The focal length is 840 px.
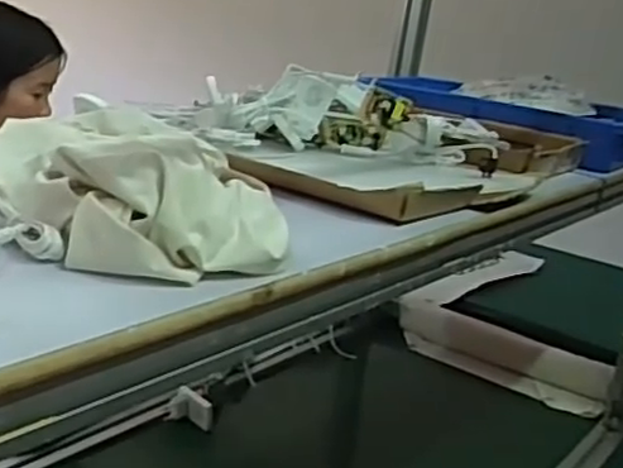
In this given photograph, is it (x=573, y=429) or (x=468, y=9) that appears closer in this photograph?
(x=573, y=429)

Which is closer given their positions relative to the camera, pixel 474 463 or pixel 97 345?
pixel 97 345

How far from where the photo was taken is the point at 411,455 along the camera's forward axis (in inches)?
62.10

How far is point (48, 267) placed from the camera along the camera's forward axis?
1.483ft

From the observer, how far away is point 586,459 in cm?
127.0

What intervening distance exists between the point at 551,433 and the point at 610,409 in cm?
10.5

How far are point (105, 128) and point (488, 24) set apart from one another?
1172mm

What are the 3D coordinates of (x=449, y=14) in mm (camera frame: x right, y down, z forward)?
(280, -450, 1715)

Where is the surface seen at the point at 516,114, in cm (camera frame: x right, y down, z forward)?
(27.2, -16.3, 115.1)

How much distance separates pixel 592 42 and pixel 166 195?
3.690 ft

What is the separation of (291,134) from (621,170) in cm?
47.5

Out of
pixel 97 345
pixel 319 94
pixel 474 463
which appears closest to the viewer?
pixel 97 345

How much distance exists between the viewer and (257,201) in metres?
0.548

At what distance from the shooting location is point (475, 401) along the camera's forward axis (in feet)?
4.961

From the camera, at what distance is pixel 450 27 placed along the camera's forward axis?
1.712 metres

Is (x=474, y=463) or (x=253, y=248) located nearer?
(x=253, y=248)

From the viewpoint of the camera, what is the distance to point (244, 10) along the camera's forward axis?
2.112 metres

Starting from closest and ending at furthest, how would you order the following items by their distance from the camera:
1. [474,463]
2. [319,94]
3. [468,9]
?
[319,94]
[474,463]
[468,9]

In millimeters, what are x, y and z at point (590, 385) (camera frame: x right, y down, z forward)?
(436, 233, 1416)

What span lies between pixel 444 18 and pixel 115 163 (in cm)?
137.2

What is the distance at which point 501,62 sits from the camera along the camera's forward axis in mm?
1601

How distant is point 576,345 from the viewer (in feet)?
4.966

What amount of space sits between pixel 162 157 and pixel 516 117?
0.769 m
